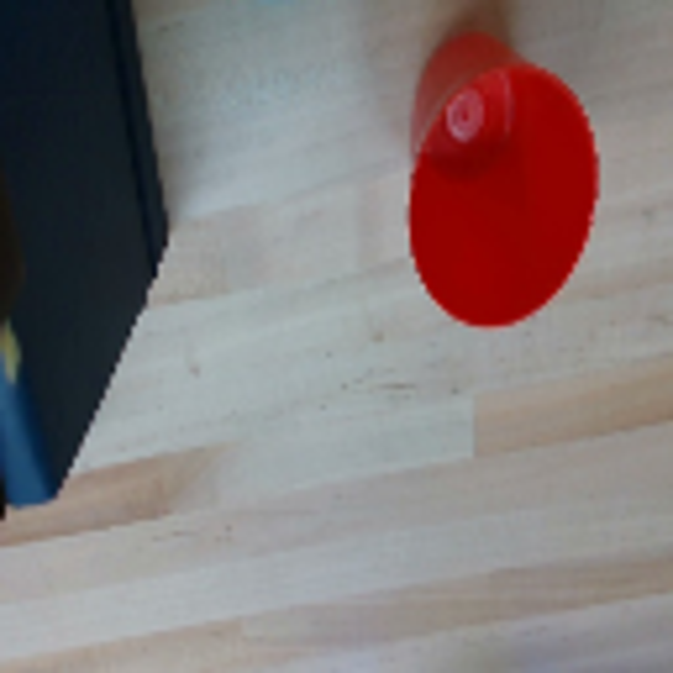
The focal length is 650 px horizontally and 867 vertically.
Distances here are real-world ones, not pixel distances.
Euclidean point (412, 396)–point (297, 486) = 8.4 cm
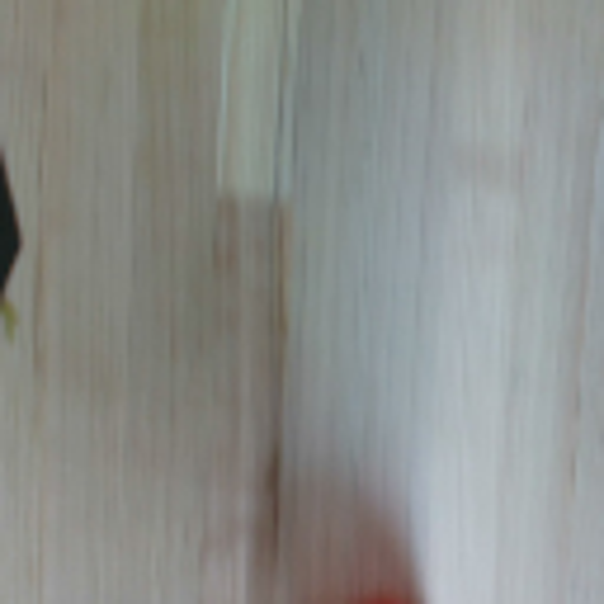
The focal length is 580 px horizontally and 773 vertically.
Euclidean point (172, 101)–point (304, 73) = 6.1 cm
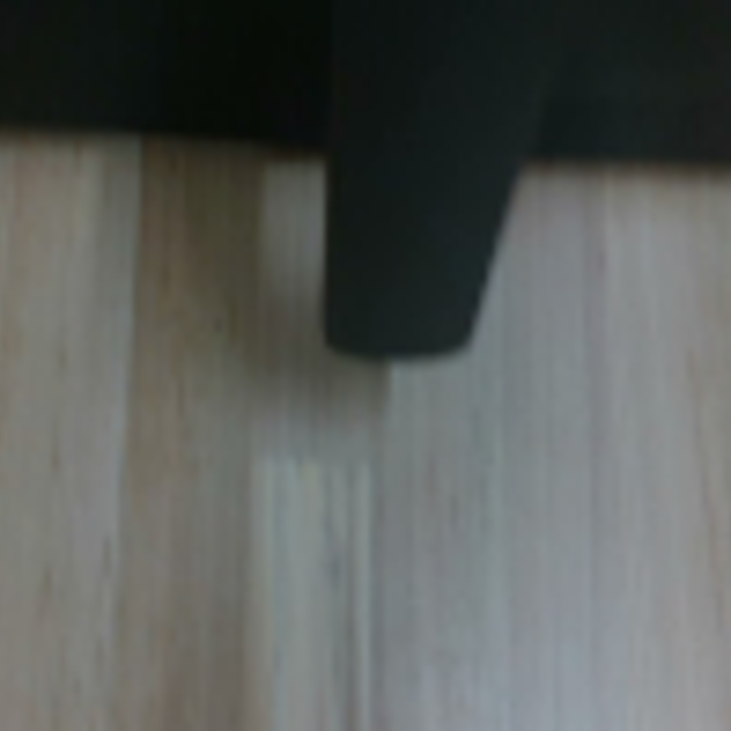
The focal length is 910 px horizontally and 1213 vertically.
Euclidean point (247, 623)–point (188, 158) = 10.3 cm
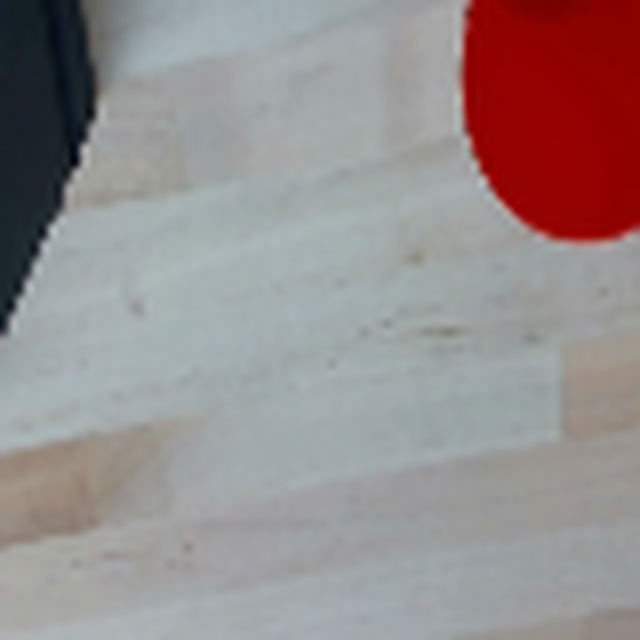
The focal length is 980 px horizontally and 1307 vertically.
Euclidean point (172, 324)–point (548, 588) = 18.0 cm
